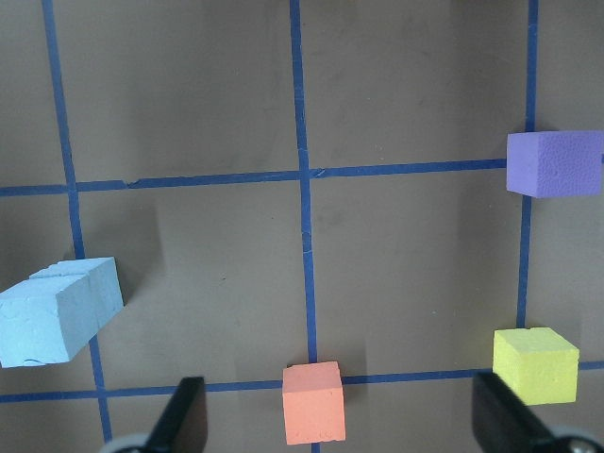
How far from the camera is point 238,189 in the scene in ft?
1.521

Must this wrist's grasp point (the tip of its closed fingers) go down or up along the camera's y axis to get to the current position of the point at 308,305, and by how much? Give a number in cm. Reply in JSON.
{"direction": "down", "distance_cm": 3.0}

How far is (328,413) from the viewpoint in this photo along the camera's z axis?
44.6 centimetres

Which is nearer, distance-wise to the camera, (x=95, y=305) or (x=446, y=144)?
(x=95, y=305)

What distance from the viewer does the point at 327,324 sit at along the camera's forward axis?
0.493 m

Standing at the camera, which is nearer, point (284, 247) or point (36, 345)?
point (36, 345)

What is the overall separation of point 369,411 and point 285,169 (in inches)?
11.66

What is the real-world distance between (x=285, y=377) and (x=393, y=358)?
126mm

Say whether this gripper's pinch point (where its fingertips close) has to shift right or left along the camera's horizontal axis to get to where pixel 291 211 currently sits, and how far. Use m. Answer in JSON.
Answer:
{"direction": "left", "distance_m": 0.025}

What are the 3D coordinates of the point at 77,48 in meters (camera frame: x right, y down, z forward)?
(-0.225, -0.178, 0.436)

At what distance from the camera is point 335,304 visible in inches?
19.23

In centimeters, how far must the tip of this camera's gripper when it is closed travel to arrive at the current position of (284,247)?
31.9

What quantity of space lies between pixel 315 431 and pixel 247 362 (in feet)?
0.350

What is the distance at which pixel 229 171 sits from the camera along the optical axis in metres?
0.460

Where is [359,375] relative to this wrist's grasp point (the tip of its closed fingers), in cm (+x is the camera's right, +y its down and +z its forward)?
(5.2, 11.3, 34.4)

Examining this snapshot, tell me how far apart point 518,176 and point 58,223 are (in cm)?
47.9

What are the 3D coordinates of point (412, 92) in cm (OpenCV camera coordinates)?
(11.1, -13.6, 44.8)

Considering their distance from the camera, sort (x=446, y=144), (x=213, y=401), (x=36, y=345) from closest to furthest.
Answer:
(x=36, y=345)
(x=446, y=144)
(x=213, y=401)

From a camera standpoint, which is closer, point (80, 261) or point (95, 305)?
point (95, 305)

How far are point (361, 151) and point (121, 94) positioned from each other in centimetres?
25.2

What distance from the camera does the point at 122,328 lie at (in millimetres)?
491

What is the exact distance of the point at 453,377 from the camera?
1.661 feet

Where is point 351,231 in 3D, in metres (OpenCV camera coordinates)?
(0.051, 0.006, 0.474)

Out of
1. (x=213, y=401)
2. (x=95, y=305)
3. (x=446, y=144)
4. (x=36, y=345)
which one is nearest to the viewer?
(x=36, y=345)

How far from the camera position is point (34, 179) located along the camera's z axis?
459 millimetres

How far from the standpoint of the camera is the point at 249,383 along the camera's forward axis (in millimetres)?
505

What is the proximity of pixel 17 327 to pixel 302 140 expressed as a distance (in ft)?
1.011
